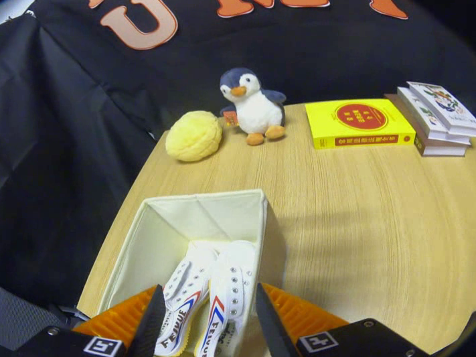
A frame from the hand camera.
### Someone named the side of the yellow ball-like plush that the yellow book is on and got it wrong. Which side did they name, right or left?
left

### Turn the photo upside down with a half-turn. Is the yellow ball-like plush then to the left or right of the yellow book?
right

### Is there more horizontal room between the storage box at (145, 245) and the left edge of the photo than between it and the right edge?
no

